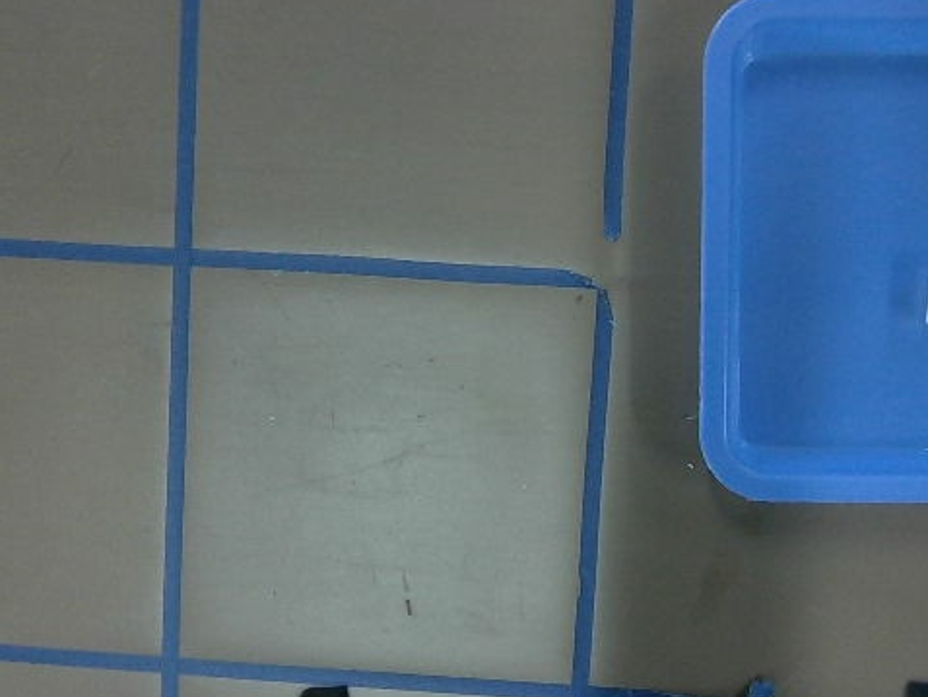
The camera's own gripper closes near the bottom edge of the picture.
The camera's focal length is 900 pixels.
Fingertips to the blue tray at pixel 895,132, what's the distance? 41.5 centimeters
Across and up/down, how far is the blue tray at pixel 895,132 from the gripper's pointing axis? 17.0 centimeters to the right, 15.1 centimeters up
